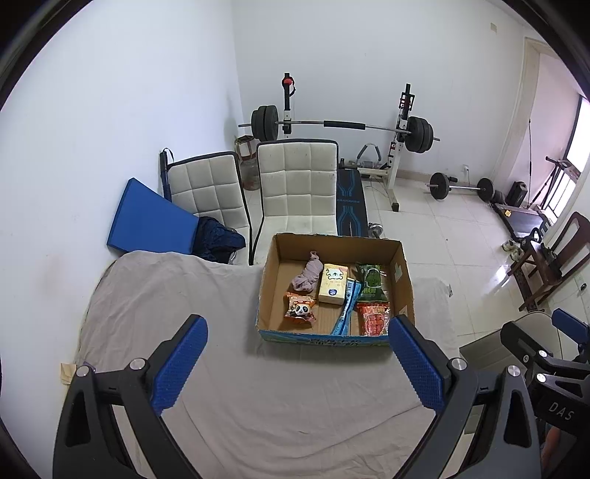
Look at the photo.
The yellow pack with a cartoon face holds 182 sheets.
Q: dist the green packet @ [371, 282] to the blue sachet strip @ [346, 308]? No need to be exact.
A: About 95mm
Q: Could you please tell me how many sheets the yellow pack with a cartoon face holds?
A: The yellow pack with a cartoon face holds 182 sheets.
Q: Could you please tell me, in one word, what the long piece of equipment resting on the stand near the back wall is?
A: Barbell
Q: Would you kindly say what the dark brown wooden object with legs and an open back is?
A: A wooden chair
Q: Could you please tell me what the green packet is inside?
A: A cardboard box
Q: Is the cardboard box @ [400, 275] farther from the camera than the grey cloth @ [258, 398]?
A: Yes
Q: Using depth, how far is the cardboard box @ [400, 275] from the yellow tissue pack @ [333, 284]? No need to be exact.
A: About 172mm
